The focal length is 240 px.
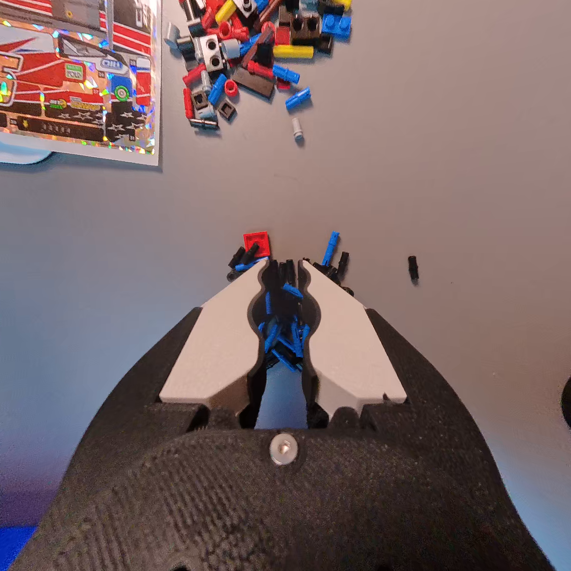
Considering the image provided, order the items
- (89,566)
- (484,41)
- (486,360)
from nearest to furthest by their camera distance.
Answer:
(89,566)
(484,41)
(486,360)

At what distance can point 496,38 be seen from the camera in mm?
139

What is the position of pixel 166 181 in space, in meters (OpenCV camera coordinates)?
(-0.078, -0.069, 0.157)

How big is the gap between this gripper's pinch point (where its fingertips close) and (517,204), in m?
0.159

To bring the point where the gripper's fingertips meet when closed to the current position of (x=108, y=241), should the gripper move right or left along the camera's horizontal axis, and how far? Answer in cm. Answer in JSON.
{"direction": "left", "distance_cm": 12.3}

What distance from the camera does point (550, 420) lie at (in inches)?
7.63

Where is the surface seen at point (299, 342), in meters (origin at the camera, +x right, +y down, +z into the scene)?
(0.010, 0.040, 0.170)

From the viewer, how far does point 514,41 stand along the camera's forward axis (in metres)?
0.140

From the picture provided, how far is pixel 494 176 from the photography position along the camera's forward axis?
0.156 meters

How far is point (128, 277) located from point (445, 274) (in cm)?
22.6

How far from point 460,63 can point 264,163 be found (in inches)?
5.09

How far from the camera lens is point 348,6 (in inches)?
5.28

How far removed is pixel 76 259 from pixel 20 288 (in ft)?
0.160

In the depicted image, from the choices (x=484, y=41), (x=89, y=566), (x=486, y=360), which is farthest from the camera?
(x=486, y=360)

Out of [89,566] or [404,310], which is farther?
[404,310]

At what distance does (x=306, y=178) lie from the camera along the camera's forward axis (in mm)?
157

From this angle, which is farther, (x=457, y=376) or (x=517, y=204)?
(x=457, y=376)

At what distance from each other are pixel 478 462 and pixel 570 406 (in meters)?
0.230

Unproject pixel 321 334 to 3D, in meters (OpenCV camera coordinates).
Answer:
(0.012, 0.017, 0.083)

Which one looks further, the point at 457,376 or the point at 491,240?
the point at 457,376

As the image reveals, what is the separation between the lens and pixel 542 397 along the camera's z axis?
0.622 feet

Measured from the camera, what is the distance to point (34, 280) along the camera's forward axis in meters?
0.171

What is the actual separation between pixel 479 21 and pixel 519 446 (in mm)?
303

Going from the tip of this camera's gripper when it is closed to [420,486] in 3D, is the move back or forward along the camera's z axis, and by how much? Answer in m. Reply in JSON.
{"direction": "back", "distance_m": 0.108}

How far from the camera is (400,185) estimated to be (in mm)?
157

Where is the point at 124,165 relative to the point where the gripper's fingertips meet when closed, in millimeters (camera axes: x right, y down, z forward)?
(-104, -64, 3)

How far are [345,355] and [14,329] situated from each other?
24.5 centimetres
